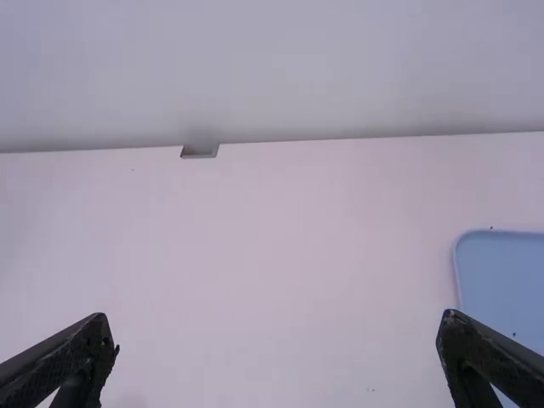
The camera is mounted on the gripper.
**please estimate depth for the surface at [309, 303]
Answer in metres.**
Maybe 0.377m.

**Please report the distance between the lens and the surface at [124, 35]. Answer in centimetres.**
Around 44.8cm.

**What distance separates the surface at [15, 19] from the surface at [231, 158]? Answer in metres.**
About 0.343m apart.

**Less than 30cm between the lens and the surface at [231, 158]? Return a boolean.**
false

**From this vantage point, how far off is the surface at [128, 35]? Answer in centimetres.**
About 44.7cm from the camera.

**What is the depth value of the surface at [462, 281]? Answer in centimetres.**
It's about 36.2cm away.

